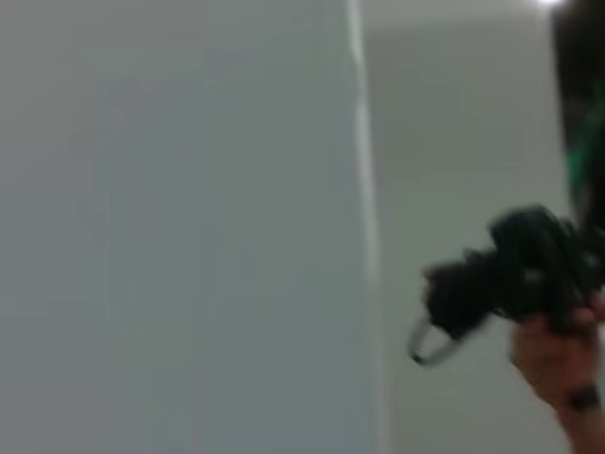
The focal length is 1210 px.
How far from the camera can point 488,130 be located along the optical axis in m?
2.092

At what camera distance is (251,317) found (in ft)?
2.983

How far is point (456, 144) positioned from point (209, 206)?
1.207 metres

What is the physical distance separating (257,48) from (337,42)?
0.207 feet

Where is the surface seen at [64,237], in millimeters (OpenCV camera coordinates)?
(-183, 9, 938)

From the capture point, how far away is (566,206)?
2.041m

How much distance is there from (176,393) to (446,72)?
133.7cm

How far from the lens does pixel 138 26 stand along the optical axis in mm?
984

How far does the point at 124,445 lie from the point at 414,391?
113.5 centimetres

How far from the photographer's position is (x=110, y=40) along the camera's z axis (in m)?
0.983

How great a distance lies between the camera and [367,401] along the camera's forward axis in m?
0.887

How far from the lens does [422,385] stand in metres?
1.978

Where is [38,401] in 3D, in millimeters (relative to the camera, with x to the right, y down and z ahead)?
(-196, 130, 905)

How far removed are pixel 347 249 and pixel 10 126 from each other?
28.4 cm

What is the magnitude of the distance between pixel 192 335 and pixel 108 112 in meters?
0.193

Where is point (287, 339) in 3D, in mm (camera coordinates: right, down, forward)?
(-11, 84, 903)

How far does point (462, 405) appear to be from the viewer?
1.963m

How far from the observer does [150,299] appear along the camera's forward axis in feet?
3.015
